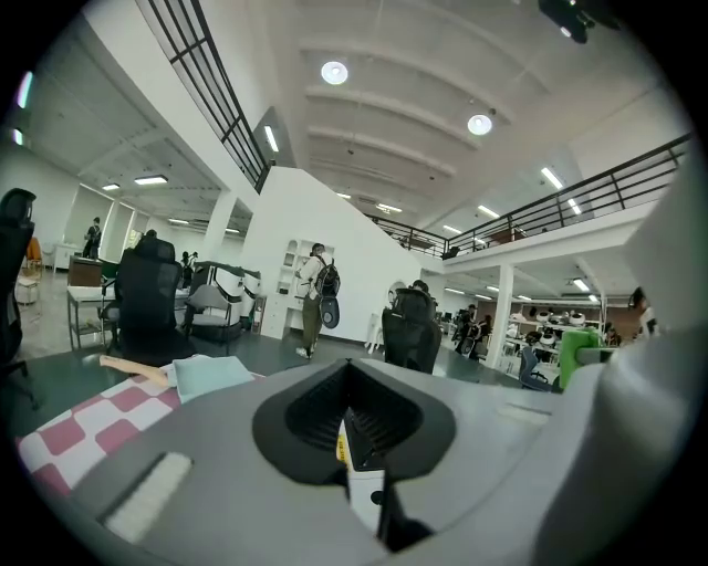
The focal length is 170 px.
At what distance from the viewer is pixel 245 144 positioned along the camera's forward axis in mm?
2455

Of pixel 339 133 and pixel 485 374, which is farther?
pixel 339 133

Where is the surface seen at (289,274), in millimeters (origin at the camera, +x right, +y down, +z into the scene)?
(-1165, -106, 3156)

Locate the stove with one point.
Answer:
[365, 488]

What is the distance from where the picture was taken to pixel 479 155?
12.151ft

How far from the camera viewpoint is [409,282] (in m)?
3.581

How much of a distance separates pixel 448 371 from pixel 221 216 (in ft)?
15.984

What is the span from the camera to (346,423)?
0.818ft

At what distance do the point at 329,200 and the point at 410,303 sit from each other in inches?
125.99

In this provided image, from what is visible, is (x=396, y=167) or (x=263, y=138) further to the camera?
(x=396, y=167)

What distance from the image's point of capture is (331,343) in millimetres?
3124

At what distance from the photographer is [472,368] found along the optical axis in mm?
2792

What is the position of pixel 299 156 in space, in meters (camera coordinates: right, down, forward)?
(-1.682, -4.217, 4.776)

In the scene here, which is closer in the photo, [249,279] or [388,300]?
[249,279]

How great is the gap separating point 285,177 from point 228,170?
4.714 ft

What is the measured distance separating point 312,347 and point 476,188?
6297mm

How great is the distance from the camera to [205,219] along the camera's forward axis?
14.431 feet

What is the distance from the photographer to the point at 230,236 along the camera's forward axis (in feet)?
15.512
